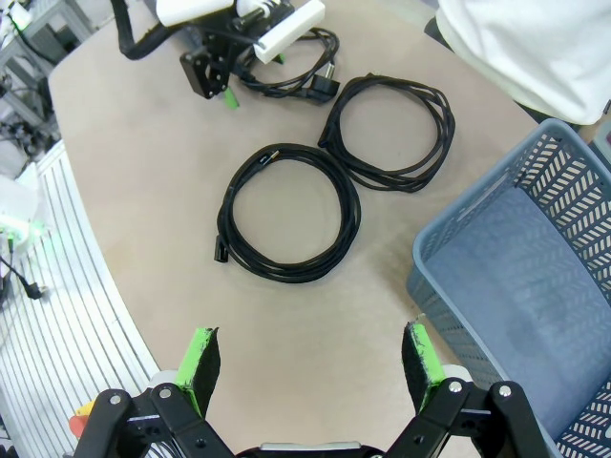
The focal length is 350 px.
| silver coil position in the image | Not in frame. |
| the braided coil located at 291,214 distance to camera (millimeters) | 405 |
